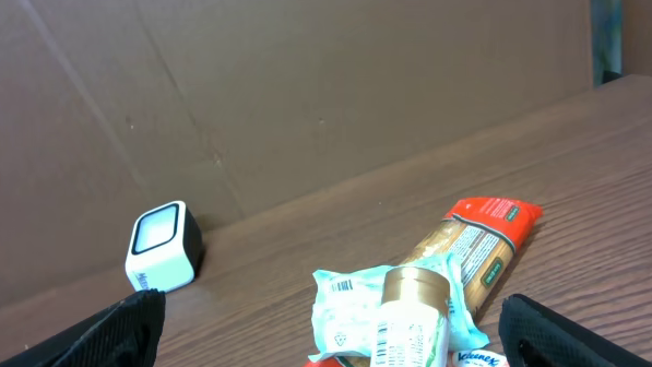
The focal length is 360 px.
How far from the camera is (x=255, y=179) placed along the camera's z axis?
64.1cm

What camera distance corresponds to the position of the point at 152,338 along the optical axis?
0.092 meters

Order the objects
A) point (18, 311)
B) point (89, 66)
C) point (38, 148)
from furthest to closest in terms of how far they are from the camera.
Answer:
1. point (18, 311)
2. point (38, 148)
3. point (89, 66)

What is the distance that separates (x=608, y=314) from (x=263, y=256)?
394 millimetres

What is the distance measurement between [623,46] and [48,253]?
1.114 m

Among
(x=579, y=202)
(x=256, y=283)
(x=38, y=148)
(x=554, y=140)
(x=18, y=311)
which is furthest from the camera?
(x=18, y=311)

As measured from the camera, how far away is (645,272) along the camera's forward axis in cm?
27.6

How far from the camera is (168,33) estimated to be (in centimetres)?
53.5

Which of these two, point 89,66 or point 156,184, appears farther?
point 156,184

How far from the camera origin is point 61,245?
0.673 m

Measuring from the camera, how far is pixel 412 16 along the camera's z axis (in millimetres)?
546

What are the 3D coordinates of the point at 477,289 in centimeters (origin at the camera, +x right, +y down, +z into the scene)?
(12.9, 9.0, 29.7)

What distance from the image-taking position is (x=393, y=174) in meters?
0.598

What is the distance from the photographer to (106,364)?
0.248 ft

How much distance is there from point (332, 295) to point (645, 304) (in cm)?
23.4

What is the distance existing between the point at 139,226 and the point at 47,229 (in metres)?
0.243

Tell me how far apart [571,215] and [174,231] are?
511 mm

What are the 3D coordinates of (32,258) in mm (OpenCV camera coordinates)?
(-560, 143, 680)

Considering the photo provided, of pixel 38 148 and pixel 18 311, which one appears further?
pixel 18 311

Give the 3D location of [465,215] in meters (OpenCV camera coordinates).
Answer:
(0.146, 0.034, 0.367)

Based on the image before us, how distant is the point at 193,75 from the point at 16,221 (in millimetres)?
434

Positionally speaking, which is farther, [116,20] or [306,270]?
[116,20]

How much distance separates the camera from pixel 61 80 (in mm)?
554
